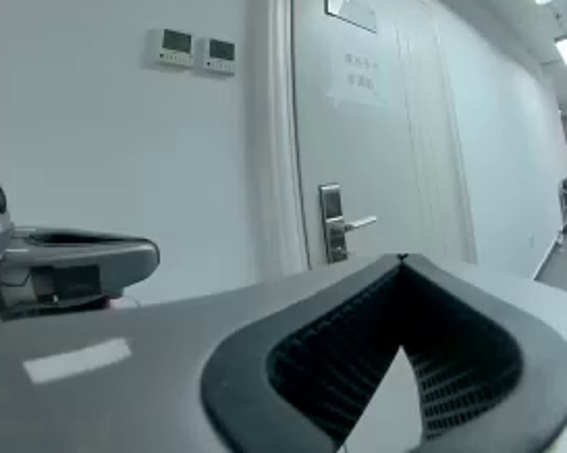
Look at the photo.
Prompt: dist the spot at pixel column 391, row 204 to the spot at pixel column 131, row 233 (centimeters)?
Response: 77.1 cm

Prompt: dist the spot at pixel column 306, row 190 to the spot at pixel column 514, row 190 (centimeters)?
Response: 168.9 cm

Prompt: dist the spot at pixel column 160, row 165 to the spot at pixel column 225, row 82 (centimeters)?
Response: 24.2 cm

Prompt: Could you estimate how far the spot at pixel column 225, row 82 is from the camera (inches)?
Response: 28.5 in

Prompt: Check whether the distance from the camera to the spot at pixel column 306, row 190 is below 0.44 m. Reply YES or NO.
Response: NO

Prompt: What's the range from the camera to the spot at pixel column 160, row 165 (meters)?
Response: 0.677 m

